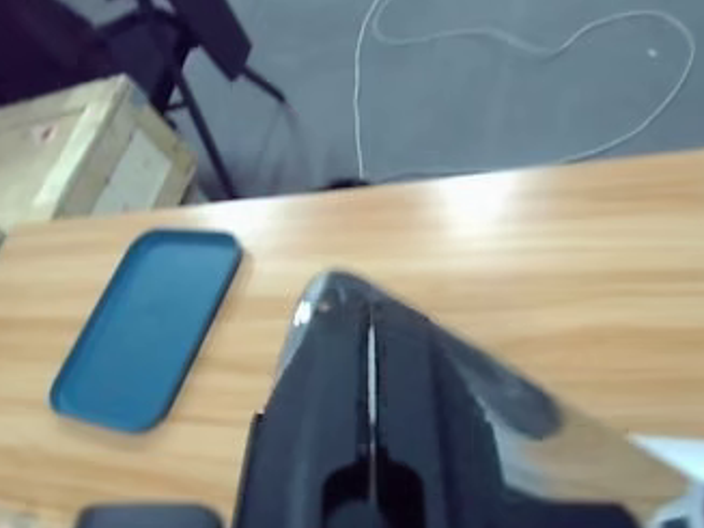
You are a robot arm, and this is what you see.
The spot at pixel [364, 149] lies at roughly 1924 millimetres from the camera.
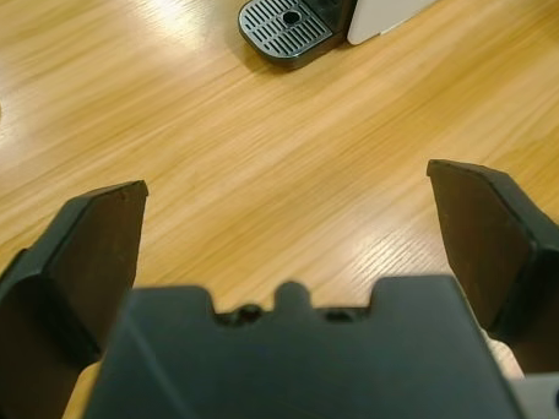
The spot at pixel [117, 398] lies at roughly 46 millimetres from the camera.
